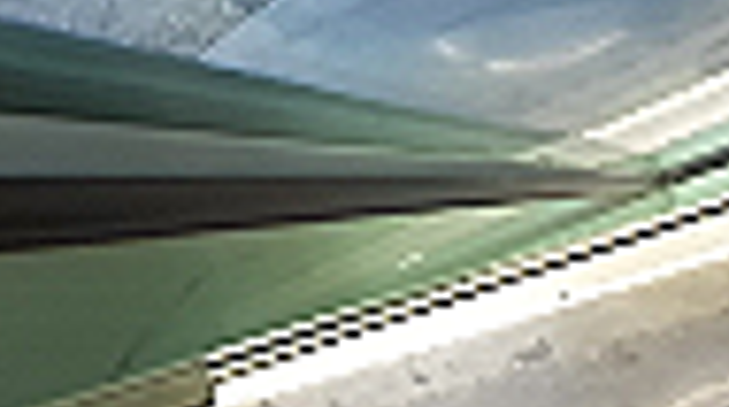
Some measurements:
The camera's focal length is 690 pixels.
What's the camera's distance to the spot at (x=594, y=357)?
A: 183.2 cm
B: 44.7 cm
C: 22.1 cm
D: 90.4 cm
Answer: D
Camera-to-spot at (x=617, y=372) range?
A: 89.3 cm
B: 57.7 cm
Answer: A
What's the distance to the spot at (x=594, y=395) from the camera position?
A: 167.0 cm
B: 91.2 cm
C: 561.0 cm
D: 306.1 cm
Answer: B
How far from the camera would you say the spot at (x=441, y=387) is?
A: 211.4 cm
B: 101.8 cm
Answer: B
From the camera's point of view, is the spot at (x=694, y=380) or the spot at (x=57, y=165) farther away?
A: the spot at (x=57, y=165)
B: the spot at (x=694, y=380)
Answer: B
